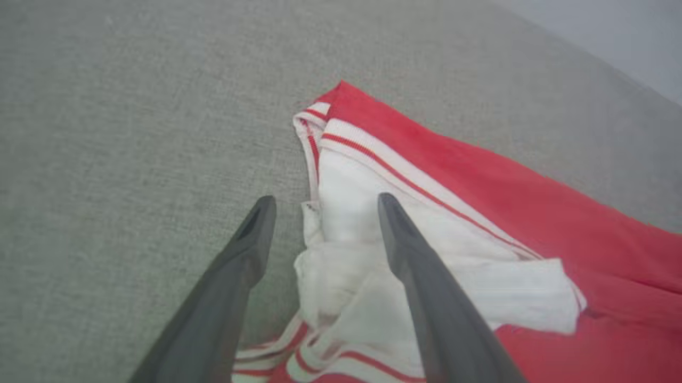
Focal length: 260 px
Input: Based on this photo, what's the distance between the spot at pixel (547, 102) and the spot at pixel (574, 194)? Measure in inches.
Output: I get 3.7 in.
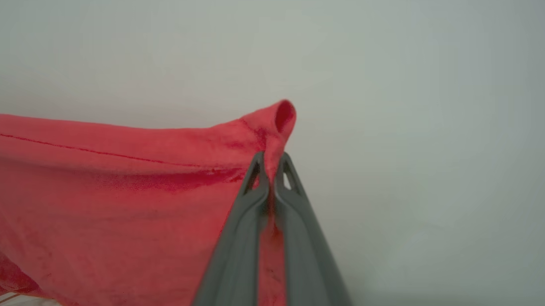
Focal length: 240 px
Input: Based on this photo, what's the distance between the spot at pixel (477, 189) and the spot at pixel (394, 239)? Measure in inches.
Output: I get 4.3 in.
